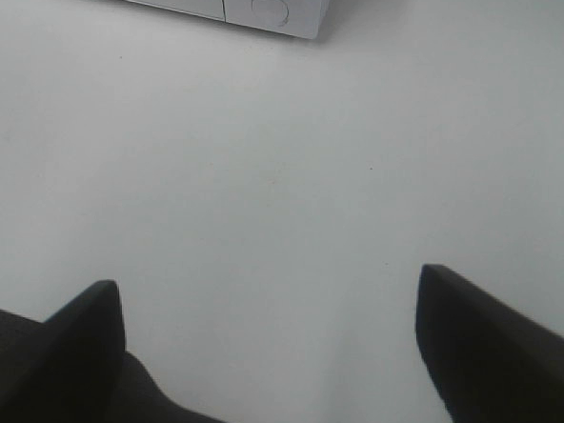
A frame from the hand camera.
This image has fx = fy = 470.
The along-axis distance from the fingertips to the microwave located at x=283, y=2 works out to 0.359 m.
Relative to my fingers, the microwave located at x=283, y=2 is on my right.
